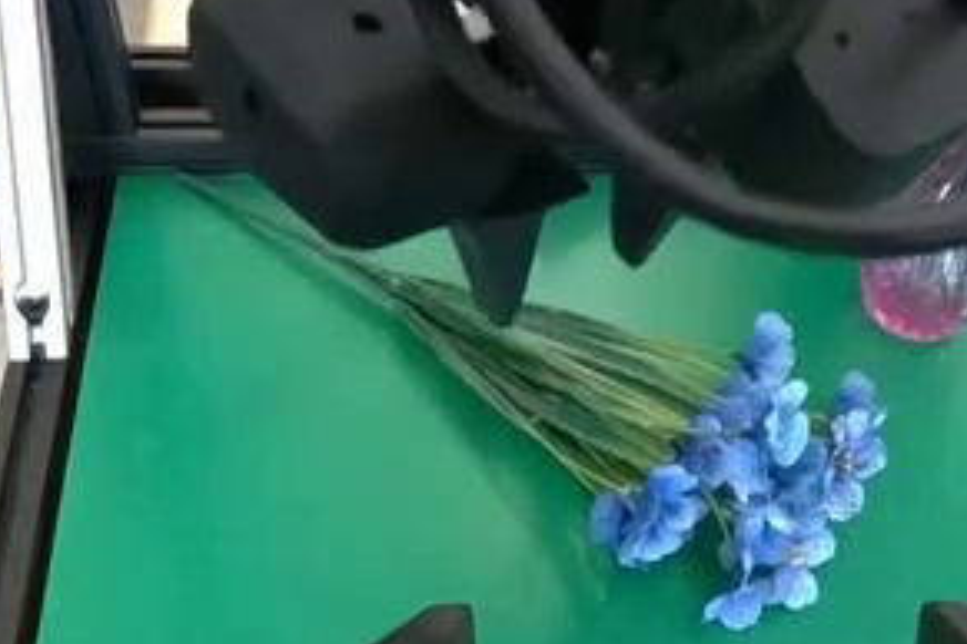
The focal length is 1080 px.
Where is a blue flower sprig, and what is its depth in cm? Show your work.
Pixel: (775, 466)
Edges: (690, 423), (832, 549)
Span in pixels = √((832 − 690)² + (549 − 423)²) = 190 px
True span ≈ 6.2 cm
Distance from the camera = focal length × true span ÷ span in pixels = 1080 × 6.2 ÷ 190 = 35.2 cm
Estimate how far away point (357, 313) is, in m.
0.408
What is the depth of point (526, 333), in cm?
38.6
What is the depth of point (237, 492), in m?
0.349
